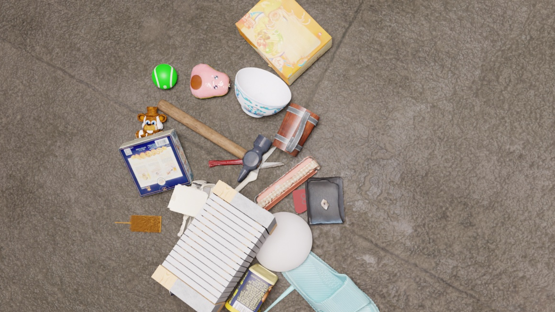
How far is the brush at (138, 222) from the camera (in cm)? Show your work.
Opposite edges: (114, 222), (161, 224)
True size across the line of sight ≈ 12.4 cm
Apparent size = sqrt((161 - 114)^2 + (224 - 222)^2) = 47 px
Focal length ≈ 440 px
Distance from the camera = focal length * true size / apparent size = 440 * 12.4 / 47 = 116.1 cm
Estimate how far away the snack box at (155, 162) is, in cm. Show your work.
Opposite edges: (129, 173), (185, 154)
True size across the line of sight ≈ 14.8 cm
Apparent size = sqrt((185 - 129)^2 + (173 - 154)^2) = 59 px
Distance from the camera = focal length * true size / apparent size = 440 * 14.8 / 59 = 110.4 cm
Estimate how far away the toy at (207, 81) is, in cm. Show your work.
Opposite edges: (190, 81), (230, 81)
True size across the line of sight ≈ 10.3 cm
Apparent size = 230 - 190 = 40 px
Distance from the camera = focal length * true size / apparent size = 440 * 10.3 / 40 = 113.3 cm
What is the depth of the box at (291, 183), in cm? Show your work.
Opposite edges: (258, 205), (316, 160)
True size across the line of sight ≈ 17.9 cm
Apparent size = sqrt((316 - 258)^2 + (205 - 160)^2) = 73 px
Distance from the camera = focal length * true size / apparent size = 440 * 17.9 / 73 = 107.9 cm
